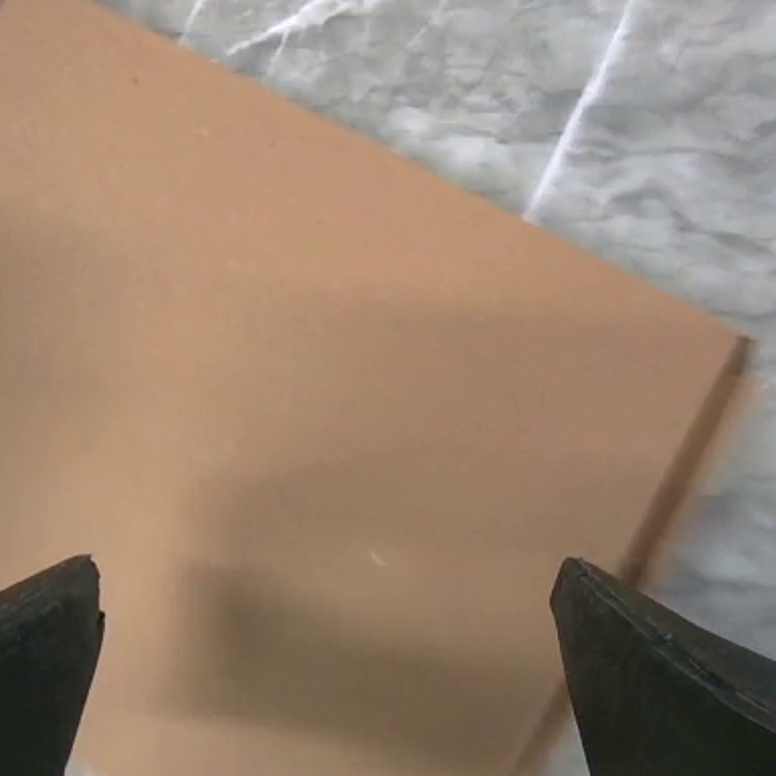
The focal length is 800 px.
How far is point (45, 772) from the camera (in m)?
0.123
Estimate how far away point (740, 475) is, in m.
0.211
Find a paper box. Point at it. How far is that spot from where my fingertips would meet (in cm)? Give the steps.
Where the fingertips would meet: at (326, 579), depth ≈ 14.9 cm
Paper box: at (221, 352), depth ≈ 18.5 cm
Forward = object depth - fingertip depth = 18.5 - 14.9 = 3.6 cm
Right of the fingertips ≈ -2.6 cm
Down from the fingertips ≈ -4.8 cm
Straight-line distance = √(forward² + right² + down²) = √(3.6² + (-2.6)² + (-4.8)²) = 6.5 cm
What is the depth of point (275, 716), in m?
0.185
